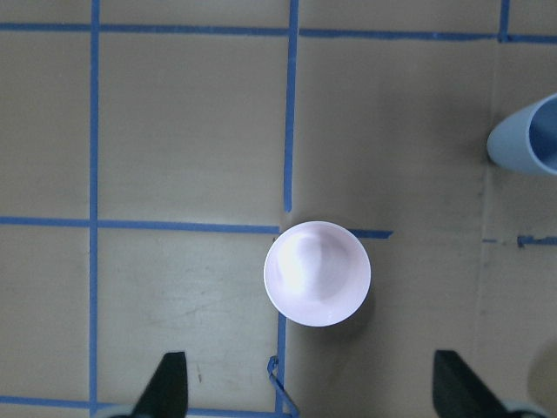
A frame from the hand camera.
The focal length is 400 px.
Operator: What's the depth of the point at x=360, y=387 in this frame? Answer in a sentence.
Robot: The depth of the point at x=360, y=387 is 50.5 centimeters.
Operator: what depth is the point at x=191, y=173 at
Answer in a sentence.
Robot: Judging by eye, the point at x=191, y=173 is 49.4 centimeters from the camera.
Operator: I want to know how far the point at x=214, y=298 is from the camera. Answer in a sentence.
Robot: The point at x=214, y=298 has a depth from the camera of 50.4 centimeters.
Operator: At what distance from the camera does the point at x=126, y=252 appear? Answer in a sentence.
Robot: From where the picture was taken, the point at x=126, y=252 is about 50.4 centimeters away.
